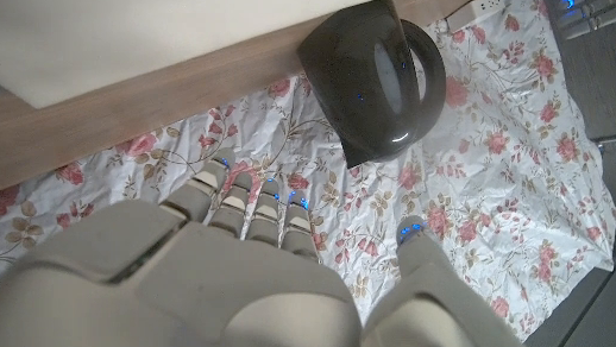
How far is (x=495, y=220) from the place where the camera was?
0.717m

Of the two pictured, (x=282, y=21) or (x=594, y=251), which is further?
(x=594, y=251)

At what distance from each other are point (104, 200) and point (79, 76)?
0.960 feet

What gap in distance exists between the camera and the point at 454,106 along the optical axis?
0.692 m

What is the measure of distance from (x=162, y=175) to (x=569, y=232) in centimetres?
108.1

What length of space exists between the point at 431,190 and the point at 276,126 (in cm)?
38.4

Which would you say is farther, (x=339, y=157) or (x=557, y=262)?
(x=557, y=262)

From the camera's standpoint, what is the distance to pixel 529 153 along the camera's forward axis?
0.792m

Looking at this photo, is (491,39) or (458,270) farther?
(491,39)

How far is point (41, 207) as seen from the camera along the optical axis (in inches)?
14.61

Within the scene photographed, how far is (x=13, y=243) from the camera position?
356 mm

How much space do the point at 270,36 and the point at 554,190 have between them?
92.7 cm

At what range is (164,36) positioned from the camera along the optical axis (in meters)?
0.195

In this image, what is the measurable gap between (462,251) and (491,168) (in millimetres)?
216

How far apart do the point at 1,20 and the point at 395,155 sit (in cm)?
42.6

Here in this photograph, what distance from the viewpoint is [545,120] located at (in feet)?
2.798

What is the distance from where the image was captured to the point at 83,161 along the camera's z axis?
393mm

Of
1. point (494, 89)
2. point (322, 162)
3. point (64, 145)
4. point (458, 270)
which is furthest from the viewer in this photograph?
point (494, 89)

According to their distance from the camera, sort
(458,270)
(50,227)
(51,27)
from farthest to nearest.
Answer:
(458,270)
(50,227)
(51,27)

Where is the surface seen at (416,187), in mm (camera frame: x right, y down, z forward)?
(248, 30, 637)

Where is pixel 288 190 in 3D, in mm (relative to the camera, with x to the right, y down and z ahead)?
(-42, 32, 534)

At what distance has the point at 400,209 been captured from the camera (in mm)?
625

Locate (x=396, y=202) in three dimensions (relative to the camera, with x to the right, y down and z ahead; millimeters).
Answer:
(199, 62, 624)
